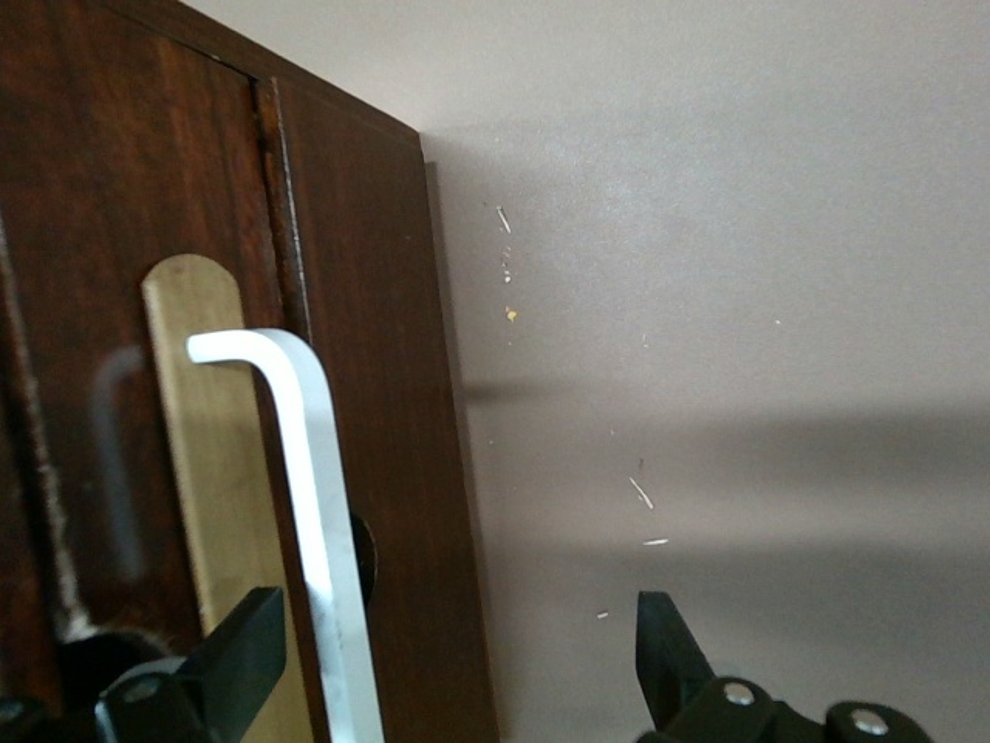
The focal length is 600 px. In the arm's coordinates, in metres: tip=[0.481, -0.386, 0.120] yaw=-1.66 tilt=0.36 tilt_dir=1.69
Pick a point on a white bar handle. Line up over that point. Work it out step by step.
White bar handle: pixel (286, 362)
Where the gripper would land: (572, 465)
Gap right in the image: about -0.033 m
Gap up in the image: about 0.069 m
Image right, in the arm's axes = (cos(yaw), sin(yaw)) = (cos(-1.66), sin(-1.66)) = (-0.089, -0.996)
Image up, in the arm's axes = (-sin(yaw), cos(yaw)) = (0.996, -0.089)
Move = gap right * image right + gap up * image up = -0.033 * (-0.089, -0.996) + 0.069 * (0.996, -0.089) = (0.072, 0.027) m
Goal = tip + move = (0.481, -0.386) + (0.072, 0.027) = (0.553, -0.359) m
Distance to move = sqrt(0.072^2 + 0.027^2) = 0.077 m
Lined up to begin with (within 0.02 m)? 0.077 >= 0.02, so no
